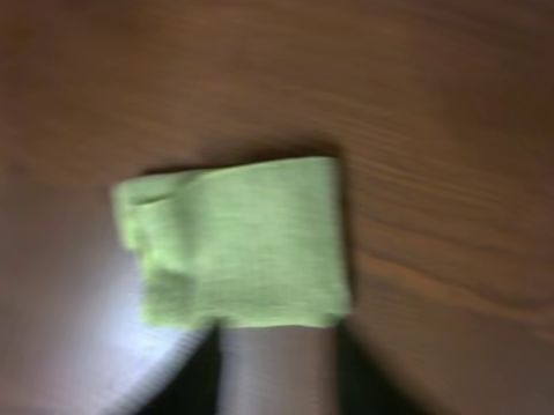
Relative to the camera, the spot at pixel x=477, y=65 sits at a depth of 0.27 meters.
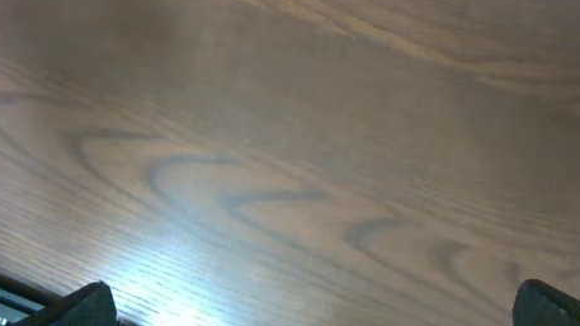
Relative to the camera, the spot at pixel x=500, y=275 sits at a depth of 0.43 meters.
